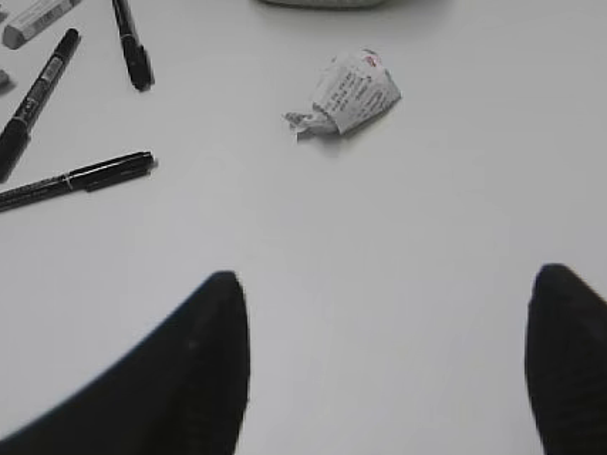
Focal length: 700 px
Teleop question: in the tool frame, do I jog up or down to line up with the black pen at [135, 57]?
down

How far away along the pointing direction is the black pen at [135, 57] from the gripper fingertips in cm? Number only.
37.8

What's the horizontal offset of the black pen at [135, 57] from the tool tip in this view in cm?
16.8 to the left

